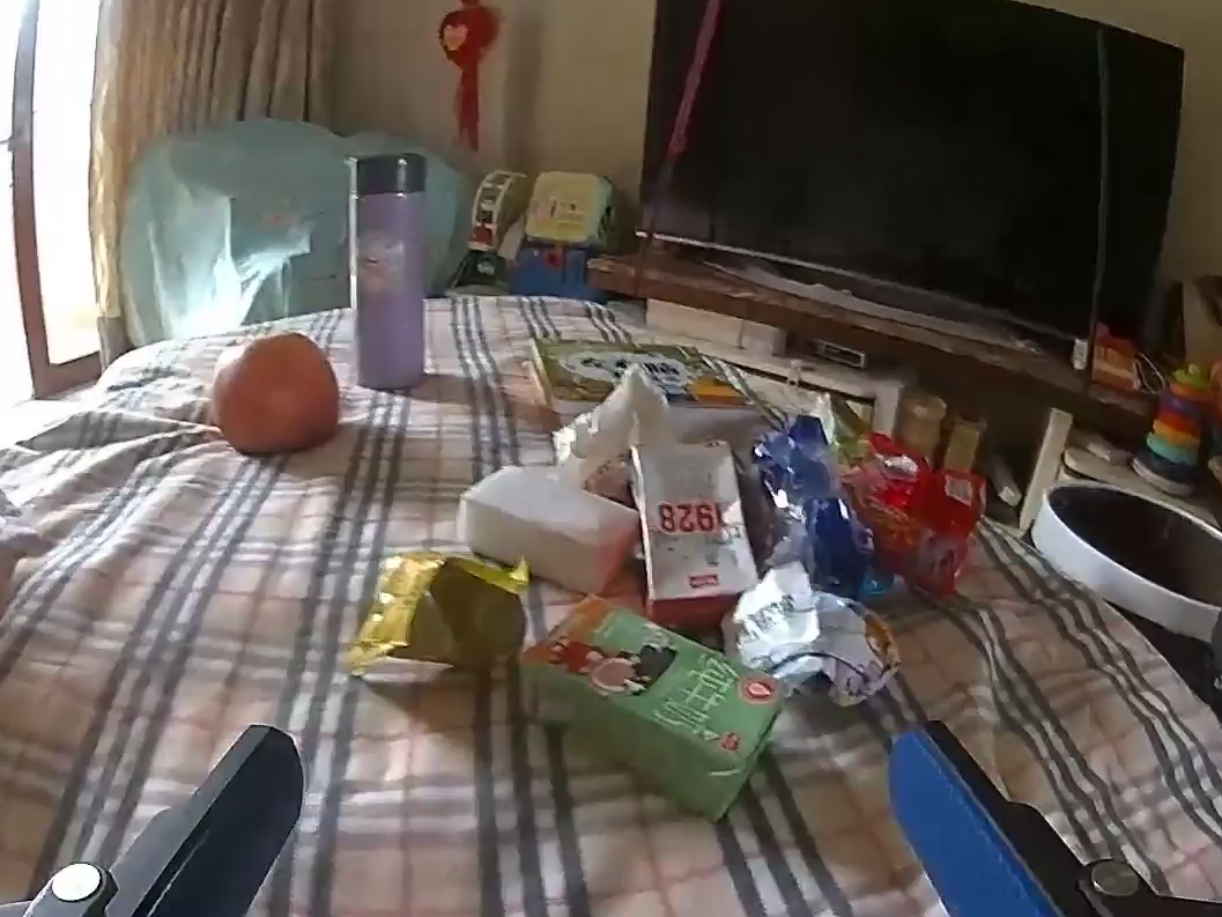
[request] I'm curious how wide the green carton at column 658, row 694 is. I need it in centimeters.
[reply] About 5.2 cm, judging by the image.
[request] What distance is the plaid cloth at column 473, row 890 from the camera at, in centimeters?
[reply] 19.6 cm from the camera.
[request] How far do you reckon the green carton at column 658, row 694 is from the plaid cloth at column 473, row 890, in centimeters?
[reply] About 9.0 cm apart.
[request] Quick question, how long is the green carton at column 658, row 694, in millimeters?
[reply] I make the green carton at column 658, row 694 about 87 mm.
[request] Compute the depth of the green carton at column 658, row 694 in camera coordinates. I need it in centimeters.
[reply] Its depth is about 23.8 cm.
